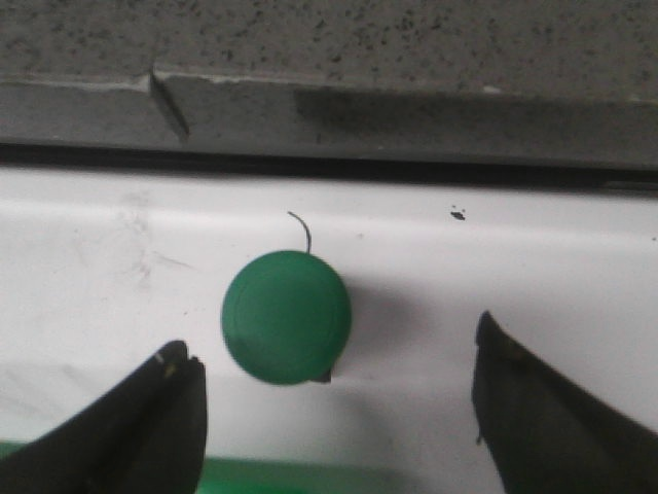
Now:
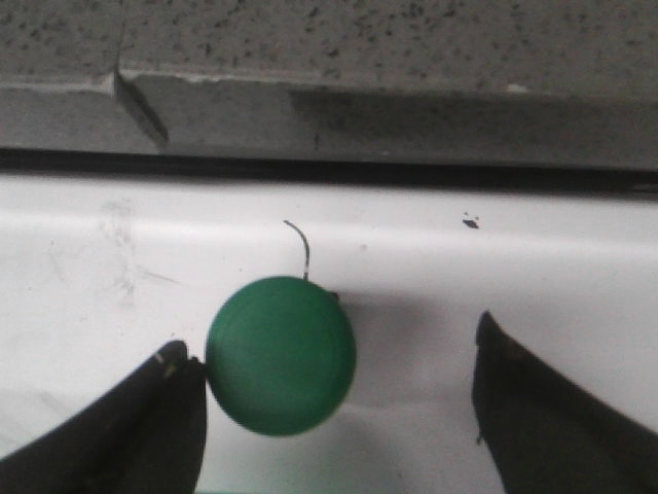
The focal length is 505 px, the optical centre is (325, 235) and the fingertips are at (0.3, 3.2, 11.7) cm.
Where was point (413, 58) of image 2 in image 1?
[404, 63]
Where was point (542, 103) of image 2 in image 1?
[512, 103]
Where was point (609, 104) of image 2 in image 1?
[570, 103]
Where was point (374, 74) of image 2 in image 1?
[371, 77]
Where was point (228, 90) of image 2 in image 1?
[246, 89]
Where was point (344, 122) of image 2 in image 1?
[345, 119]
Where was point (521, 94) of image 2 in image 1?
[494, 95]
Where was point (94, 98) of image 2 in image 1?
[131, 95]
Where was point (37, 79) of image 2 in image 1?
[84, 79]
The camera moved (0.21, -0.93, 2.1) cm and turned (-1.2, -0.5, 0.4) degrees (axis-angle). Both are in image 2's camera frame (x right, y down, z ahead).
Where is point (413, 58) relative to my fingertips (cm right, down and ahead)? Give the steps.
In image 1: (404, 63)
Lens distortion: small
Corrected for the turn = (404, 63) rotated by (1.2, 0.5, -0.4) degrees = (408, 50)
Parallax in y = 50 - 58 = -8 px, too small to triangulate
Depth ~ 12.5 cm
Right of the camera = (x - centre x) * depth / focal length = (413 - 325) * 12.5 / 505 = 2.2 cm
Down from the camera = (y - centre y) * depth / focal length = (58 - 235) * 12.5 / 505 = -4.4 cm
From the fingertips = (right, down, depth) - fingertips = (2.2, -4.4, 12.5) - (0.3, 3.2, 11.7) = (1.9, -7.6, 0.8) cm
Between the fingers? no
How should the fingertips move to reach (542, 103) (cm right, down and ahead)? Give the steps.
In image 1: (512, 103)
Lens distortion: small
Corrected for the turn = (512, 103) rotated by (1.2, 0.5, -0.4) degrees = (517, 90)
Parallax in x = 517 - 542 = -25 px
Pixels from centre = 517 - 325 = 192 px
Depth = (focal length * move right - pixels from centre * move ahead) / parallax = (505 * 0.21 - 192 * 2.1) / (-25) = (106.05 - 403.2) / (-25) = -297.15 / (-25) = 11.9 cm
Right of the camera = (x - centre x) * depth / focal length = (542 - 325) * 11.9 / 505 = 5.1 cm
Down from the camera = (y - centre y) * depth / focal length = (103 - 235) * 11.9 / 505 = -3.1 cm
From the fingertips = (right, down, depth) - fingertips = (5.1, -3.1, 11.9) - (0.3, 3.2, 11.7) = (4.8, -6.3, 0.2) cm
Between the fingers? no
